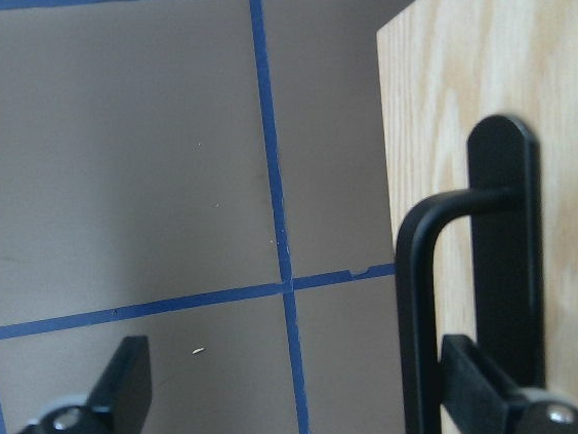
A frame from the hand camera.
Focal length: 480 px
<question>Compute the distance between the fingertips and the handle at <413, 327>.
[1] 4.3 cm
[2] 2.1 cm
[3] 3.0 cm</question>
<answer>1</answer>
